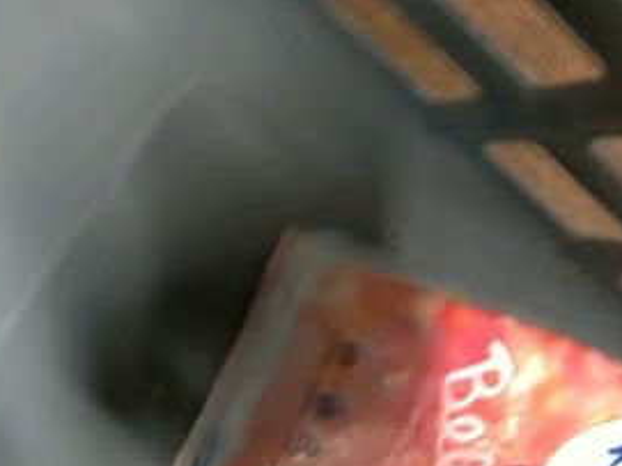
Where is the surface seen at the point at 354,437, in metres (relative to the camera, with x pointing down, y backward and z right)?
(0.030, -0.111, 0.006)

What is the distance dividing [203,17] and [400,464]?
0.08 meters

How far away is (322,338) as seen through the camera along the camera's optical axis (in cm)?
10.8

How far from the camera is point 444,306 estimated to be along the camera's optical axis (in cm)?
11.2

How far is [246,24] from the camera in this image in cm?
12.0

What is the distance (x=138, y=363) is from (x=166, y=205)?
29 millimetres

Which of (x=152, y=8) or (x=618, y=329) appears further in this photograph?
(x=618, y=329)

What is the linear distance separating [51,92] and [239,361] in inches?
2.12

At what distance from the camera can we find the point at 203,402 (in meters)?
0.13

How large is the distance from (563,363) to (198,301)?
6.0 centimetres

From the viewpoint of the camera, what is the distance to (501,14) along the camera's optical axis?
87 mm

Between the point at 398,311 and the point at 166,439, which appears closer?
the point at 398,311

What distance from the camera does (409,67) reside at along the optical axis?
0.11 metres

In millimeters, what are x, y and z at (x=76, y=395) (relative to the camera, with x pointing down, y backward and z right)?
(29, -127, -41)

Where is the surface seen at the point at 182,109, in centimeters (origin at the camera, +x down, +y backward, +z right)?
(-2.1, -12.3, -2.2)

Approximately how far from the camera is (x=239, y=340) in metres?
0.13

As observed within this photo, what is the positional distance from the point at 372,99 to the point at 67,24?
2.02 inches

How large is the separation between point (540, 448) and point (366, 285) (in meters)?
0.04

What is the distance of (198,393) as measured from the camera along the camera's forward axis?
5.21 inches

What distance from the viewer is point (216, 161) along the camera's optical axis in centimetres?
12.6
